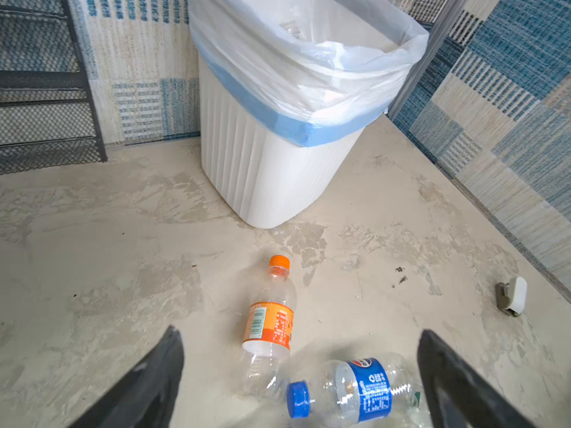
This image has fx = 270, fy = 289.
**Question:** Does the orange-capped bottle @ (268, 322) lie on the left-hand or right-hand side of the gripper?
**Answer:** left

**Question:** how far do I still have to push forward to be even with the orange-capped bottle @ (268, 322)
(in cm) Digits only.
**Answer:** 15.0

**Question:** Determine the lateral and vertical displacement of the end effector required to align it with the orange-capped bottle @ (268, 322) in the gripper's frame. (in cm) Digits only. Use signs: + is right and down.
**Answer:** [-3.5, 17.9]

